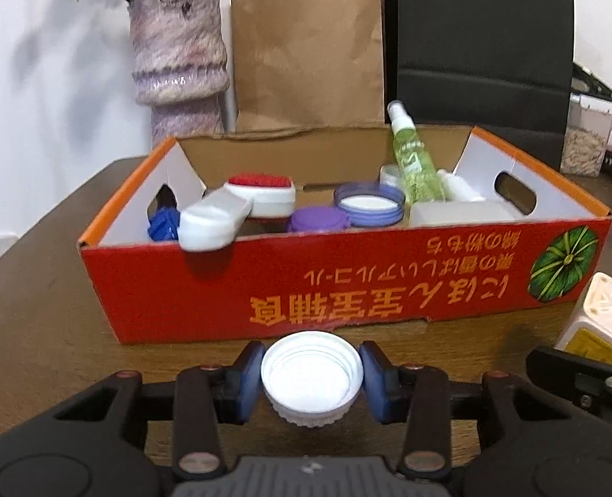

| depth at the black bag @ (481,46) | 0.40 m |
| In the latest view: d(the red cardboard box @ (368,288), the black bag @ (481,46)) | 0.39 m |
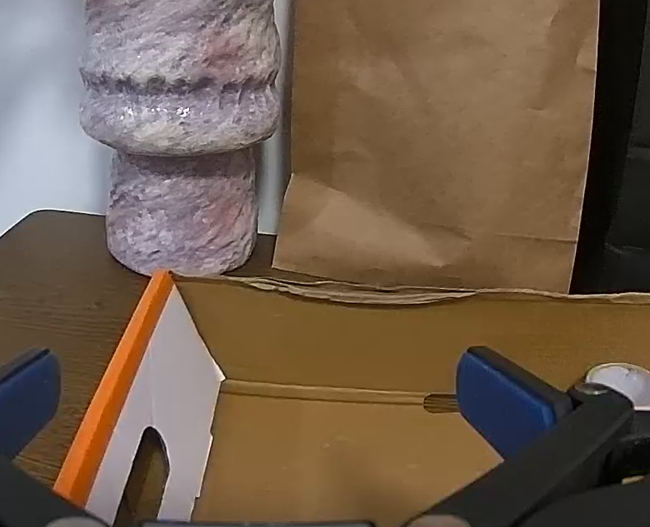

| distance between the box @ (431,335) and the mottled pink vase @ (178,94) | 0.19 m |
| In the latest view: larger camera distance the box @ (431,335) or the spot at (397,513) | The box @ (431,335) |
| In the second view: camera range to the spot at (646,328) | 0.30 m |
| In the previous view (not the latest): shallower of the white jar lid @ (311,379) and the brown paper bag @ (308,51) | The white jar lid |
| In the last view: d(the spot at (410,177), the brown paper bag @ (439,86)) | 0.06 m |
